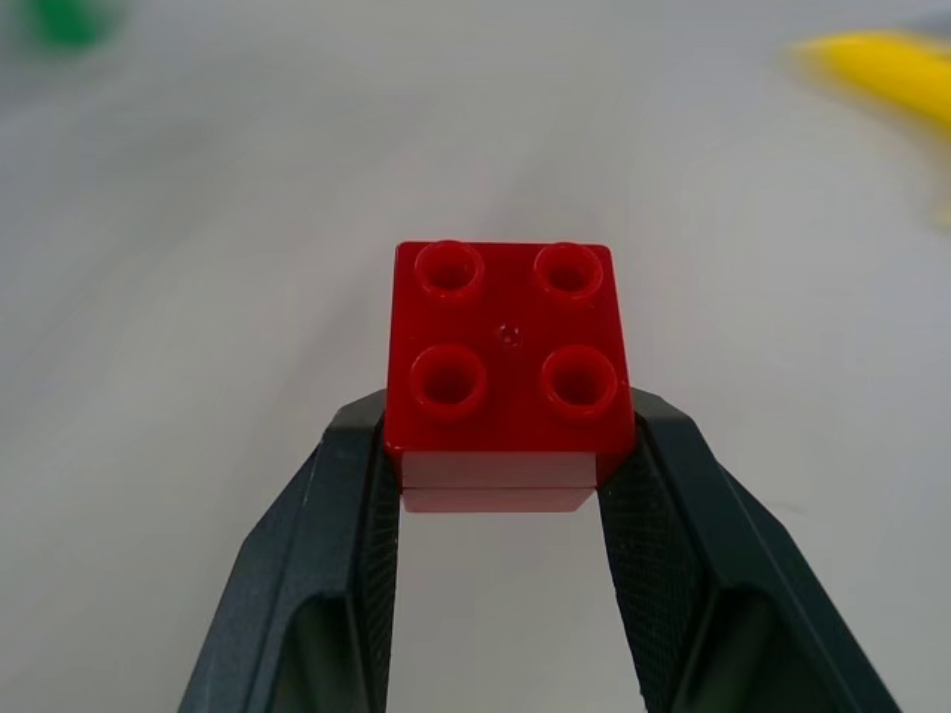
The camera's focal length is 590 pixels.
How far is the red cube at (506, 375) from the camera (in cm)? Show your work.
Real size ≈ 3.2 cm
Endpoints: (388, 375), (627, 375)
Size in pixels = 627 − 388 = 239 px
Depth = focal length × real size ÷ size in pixels = 590 × 3.2 ÷ 239 = 7.9 cm
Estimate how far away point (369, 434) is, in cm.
7.5
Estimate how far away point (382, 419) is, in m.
0.081
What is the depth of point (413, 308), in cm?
8.2
